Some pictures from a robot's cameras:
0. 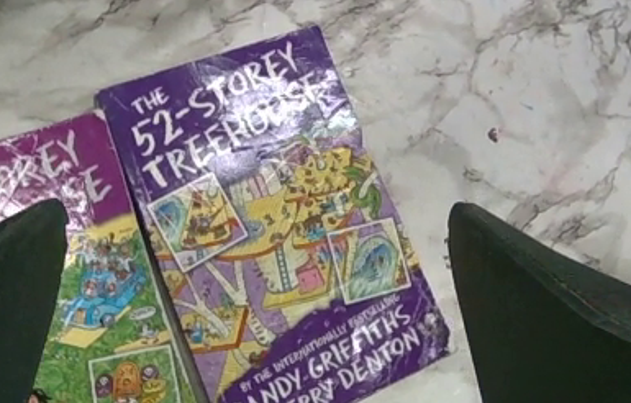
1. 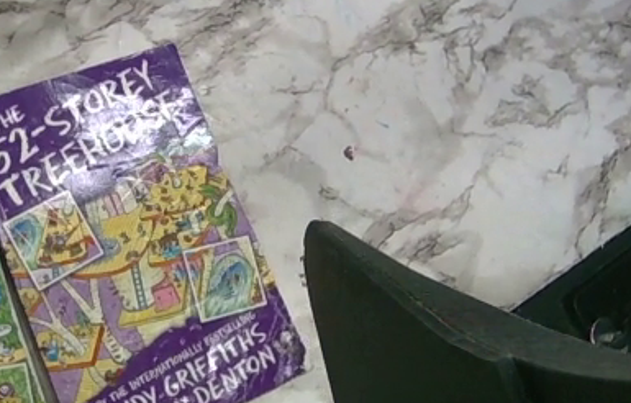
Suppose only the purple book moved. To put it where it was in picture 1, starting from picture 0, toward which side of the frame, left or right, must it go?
Left.

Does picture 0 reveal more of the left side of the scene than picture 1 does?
Yes.

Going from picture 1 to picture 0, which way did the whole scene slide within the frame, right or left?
Right.

